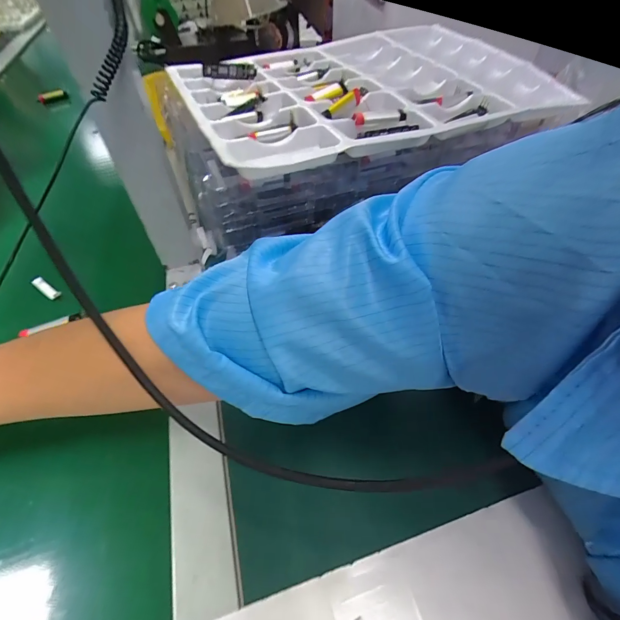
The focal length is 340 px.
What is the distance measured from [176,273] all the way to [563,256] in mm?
359

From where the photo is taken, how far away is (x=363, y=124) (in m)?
0.35

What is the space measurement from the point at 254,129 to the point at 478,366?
0.33 m

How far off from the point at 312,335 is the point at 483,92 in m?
0.39

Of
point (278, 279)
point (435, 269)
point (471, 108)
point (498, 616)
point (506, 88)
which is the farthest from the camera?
point (506, 88)

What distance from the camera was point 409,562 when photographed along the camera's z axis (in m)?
0.22

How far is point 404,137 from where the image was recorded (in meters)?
0.33

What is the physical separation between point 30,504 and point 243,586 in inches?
19.04

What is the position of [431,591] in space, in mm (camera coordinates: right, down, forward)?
(77, 177, 211)

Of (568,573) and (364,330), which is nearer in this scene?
(364,330)

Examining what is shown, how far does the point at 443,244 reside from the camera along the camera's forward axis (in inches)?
6.14

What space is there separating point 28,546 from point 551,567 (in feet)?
2.15

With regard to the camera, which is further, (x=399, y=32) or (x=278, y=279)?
(x=399, y=32)

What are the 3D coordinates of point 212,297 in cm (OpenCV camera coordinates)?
(-5.6, -0.7, 19.2)

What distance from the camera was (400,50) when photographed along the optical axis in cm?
51.3

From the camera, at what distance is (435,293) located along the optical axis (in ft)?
0.52

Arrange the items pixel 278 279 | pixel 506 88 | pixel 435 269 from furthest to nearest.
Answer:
pixel 506 88, pixel 278 279, pixel 435 269

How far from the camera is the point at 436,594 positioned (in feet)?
0.69

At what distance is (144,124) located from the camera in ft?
0.90

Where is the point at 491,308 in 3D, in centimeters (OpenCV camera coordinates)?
(8.2, -0.1, 15.1)

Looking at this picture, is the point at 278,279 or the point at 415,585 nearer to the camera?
the point at 278,279

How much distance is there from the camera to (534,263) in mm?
138
